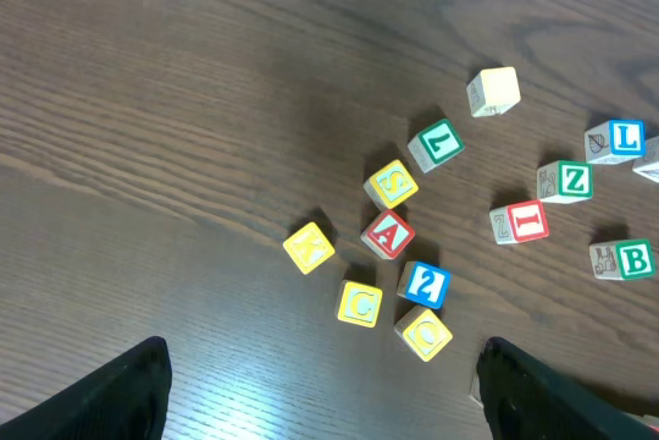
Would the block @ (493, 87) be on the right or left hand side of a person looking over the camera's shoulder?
right
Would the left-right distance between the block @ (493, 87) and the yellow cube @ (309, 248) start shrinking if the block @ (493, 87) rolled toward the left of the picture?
yes
